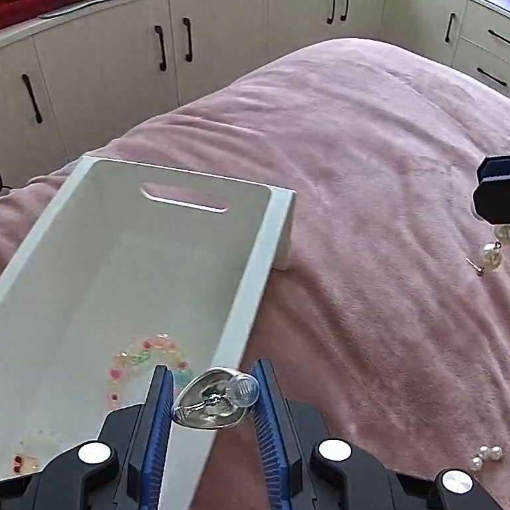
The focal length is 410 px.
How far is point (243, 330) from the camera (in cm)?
23.6
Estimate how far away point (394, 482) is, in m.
0.07
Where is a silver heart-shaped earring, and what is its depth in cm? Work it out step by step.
Location: (209, 407)
Edge pixels: (215, 368), (215, 430)
Size in the image = 430 - 368 = 62 px
Actual size ≈ 1.9 cm
Distance from the camera = focal length · actual size / size in the image = 410 · 1.9 / 62 = 12.6 cm
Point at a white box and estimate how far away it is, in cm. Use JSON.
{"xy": [249, 294], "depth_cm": 25.0}
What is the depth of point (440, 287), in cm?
34.7
